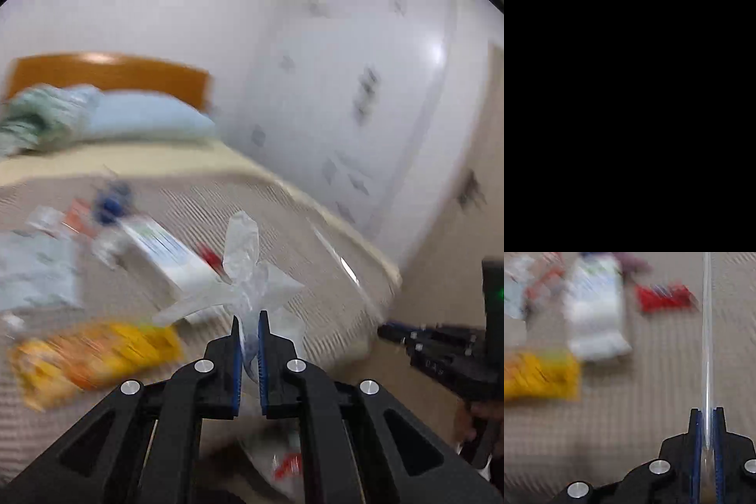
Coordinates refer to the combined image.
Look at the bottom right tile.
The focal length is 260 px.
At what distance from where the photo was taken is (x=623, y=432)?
0.306 m

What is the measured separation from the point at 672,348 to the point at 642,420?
11.8cm

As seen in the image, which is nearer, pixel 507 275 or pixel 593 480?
pixel 593 480

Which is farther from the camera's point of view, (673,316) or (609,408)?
(673,316)

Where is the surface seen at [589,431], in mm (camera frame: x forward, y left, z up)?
(313, 51, -64)

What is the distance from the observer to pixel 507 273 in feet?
1.562

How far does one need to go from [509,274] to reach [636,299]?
0.279 metres

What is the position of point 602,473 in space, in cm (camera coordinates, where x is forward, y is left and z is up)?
(30.5, 3.8, -11.4)

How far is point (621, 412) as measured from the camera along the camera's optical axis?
0.321 metres

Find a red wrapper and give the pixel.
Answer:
(664, 297)

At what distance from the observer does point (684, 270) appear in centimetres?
49.4

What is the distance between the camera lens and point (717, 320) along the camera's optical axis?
38.7cm

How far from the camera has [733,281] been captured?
0.448 m

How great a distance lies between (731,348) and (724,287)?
159mm

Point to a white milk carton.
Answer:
[594,305]

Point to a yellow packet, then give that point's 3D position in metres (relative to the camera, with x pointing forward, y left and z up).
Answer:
(534, 376), at (0.347, 0.133, -0.001)

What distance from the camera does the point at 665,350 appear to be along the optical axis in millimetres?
369

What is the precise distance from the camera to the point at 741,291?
42.4cm

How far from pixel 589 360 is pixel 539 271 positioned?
0.242 m

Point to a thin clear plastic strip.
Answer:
(706, 322)
